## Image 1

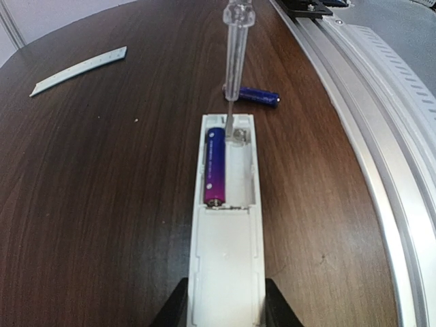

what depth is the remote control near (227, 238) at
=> 3.5 inches
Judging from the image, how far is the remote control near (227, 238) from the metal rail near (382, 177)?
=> 4.2 inches
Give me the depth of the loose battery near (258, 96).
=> 6.3 inches
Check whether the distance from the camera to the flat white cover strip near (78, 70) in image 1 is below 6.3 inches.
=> nope
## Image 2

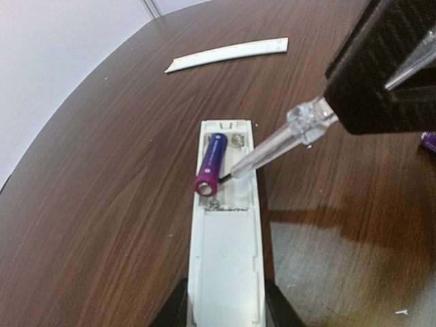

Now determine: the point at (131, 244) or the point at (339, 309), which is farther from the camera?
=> the point at (131, 244)
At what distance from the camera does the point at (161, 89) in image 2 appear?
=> 9.7 inches
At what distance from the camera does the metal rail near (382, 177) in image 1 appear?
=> 4.8 inches
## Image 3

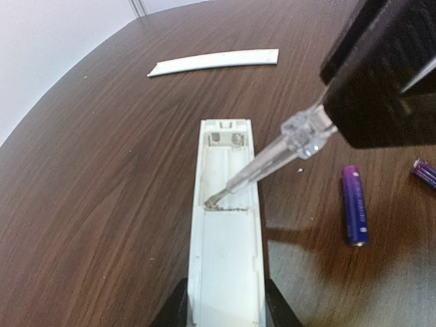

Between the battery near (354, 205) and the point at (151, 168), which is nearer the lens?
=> the battery near (354, 205)
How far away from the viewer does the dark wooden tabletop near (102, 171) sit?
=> 6.8 inches
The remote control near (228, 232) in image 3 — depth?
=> 3.6 inches
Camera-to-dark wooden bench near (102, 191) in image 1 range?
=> 5.3 inches
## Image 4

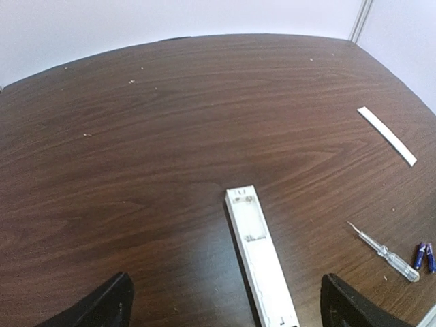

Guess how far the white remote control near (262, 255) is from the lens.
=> 7.8 inches
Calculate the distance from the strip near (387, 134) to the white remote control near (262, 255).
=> 13.5 inches
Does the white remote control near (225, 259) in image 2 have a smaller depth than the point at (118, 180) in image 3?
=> yep
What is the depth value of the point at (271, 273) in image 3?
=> 3.9 inches
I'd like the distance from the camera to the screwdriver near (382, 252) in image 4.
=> 8.8 inches
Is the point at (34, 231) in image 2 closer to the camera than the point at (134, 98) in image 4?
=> yep
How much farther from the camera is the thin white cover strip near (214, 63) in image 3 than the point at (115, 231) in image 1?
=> 4.1 inches
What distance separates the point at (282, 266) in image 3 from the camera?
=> 4.0 inches
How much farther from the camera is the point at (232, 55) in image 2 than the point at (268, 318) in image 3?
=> 6.2 inches
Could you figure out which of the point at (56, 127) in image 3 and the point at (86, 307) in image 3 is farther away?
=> the point at (56, 127) in image 3
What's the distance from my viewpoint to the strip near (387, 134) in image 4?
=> 13.8 inches
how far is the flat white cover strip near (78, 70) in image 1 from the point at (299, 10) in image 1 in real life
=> 12.0 inches
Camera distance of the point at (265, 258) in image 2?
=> 4.1 inches
